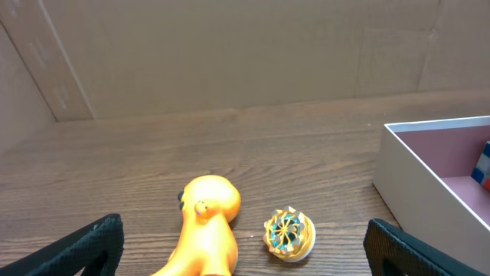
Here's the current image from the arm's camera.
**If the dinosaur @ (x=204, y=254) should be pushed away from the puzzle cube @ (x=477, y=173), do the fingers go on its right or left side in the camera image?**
right

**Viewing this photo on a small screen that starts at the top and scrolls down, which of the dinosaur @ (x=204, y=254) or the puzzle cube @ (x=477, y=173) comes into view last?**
the dinosaur

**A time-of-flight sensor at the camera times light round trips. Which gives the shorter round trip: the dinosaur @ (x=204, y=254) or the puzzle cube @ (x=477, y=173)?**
the dinosaur

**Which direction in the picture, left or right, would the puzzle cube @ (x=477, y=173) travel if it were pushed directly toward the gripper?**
left

